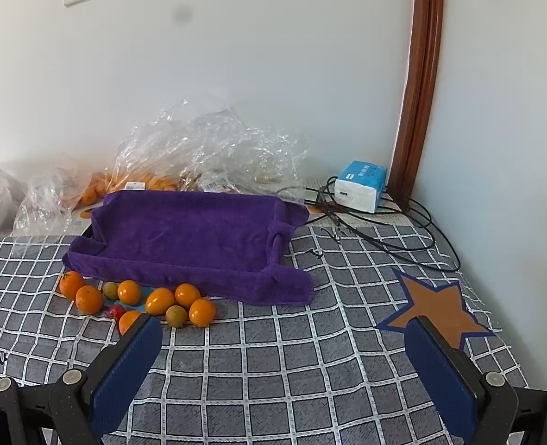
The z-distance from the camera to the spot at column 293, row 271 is 14.2 in.
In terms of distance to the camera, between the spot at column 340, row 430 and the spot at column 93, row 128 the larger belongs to the spot at column 93, row 128.
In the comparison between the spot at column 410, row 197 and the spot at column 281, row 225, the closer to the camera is the spot at column 281, row 225.
